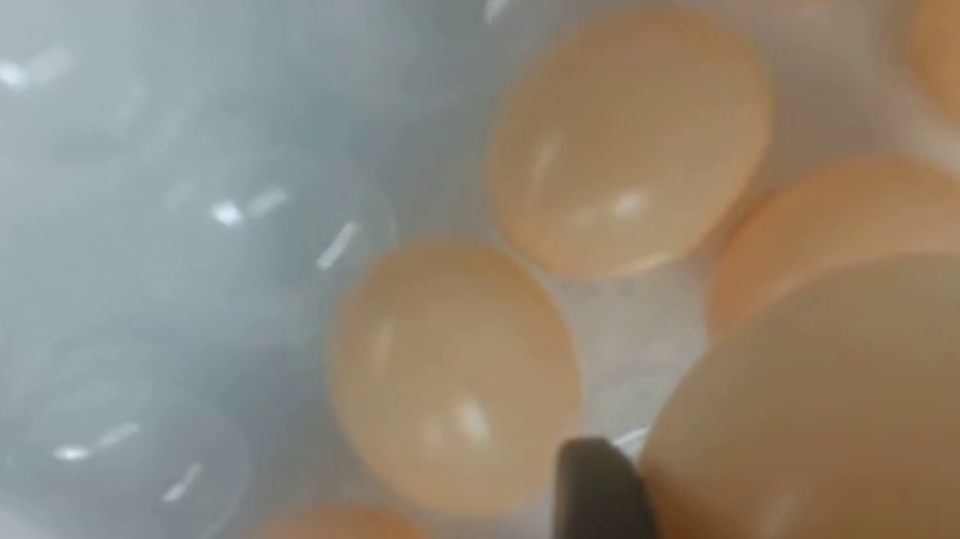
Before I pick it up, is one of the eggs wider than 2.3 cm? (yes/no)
Yes
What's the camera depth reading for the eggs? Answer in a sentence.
I'd say 21.0 cm.
